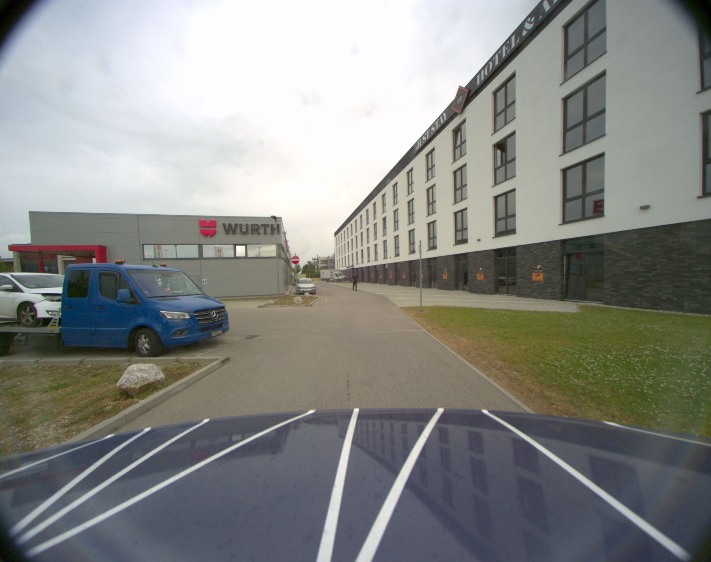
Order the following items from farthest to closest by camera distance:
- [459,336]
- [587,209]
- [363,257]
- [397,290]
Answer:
[363,257], [397,290], [587,209], [459,336]

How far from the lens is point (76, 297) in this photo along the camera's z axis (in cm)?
601

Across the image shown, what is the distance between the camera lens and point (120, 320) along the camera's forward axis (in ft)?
18.3

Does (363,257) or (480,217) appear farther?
(363,257)

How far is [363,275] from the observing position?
4755 cm

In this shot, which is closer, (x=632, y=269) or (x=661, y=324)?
(x=661, y=324)

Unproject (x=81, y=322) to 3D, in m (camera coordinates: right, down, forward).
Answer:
(-6.32, 0.87, 5.72)

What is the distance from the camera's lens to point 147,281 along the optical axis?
6.13 metres

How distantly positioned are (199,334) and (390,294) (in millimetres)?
15335

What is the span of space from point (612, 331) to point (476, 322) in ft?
10.6

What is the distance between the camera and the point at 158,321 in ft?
17.9

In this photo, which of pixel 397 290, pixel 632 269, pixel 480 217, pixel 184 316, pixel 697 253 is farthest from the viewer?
pixel 397 290

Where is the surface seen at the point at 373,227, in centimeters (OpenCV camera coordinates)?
(262, -888, 3970)

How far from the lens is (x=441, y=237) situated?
21.2 meters

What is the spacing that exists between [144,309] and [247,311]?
834 cm

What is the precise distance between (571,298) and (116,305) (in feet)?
53.9

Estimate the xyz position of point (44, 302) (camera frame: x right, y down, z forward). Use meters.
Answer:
(-7.83, 0.47, 6.26)

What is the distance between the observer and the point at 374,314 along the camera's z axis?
36.5 feet

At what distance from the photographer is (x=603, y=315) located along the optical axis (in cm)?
859

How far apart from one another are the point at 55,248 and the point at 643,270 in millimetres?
31753

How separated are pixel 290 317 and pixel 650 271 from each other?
13.6 m

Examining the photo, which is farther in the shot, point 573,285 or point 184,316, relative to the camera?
point 573,285

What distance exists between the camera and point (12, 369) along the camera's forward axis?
547cm
